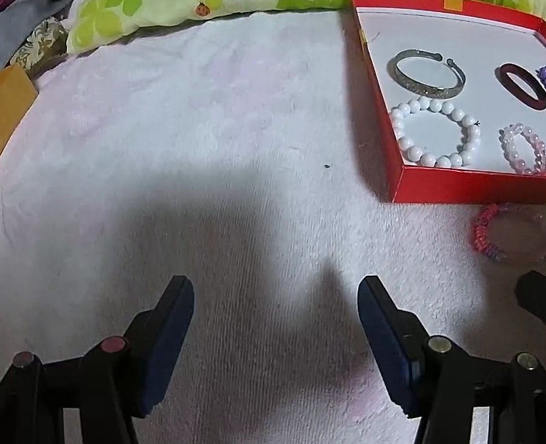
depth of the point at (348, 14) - 0.305m
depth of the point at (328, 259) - 0.165m
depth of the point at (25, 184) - 0.233m
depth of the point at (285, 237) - 0.174m
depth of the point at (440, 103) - 0.199m
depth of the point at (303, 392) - 0.134m
